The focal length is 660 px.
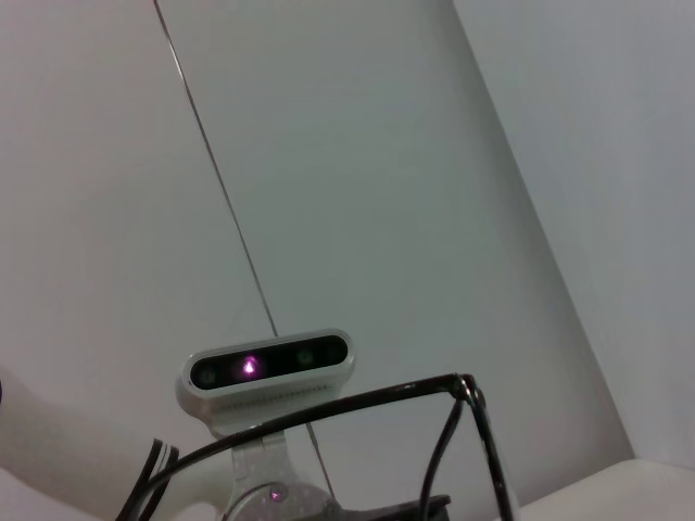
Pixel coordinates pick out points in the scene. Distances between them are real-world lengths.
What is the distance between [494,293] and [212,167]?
0.38m

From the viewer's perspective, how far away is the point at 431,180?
815mm

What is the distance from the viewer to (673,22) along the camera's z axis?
1.838 feet

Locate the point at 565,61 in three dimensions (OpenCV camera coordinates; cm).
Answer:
(22.5, -21.5, 70.8)

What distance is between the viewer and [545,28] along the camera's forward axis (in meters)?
0.72

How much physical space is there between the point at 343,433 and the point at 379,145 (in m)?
0.35

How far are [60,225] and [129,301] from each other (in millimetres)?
106

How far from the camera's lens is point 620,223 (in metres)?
0.72

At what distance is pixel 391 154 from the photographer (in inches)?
31.62

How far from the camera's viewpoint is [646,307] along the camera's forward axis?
733 millimetres

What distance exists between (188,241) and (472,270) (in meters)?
0.35

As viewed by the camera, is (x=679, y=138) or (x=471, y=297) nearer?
(x=679, y=138)

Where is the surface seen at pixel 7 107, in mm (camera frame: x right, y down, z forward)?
(-359, -159, 686)

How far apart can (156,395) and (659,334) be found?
1.823ft

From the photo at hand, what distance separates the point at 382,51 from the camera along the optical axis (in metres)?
0.80

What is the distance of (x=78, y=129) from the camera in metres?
0.70

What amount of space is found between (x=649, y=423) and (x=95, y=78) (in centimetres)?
75.4

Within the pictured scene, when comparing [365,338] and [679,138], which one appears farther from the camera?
[365,338]

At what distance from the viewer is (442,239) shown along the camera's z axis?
815mm

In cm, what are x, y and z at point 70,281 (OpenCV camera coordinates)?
(-30.1, 2.1, 70.0)
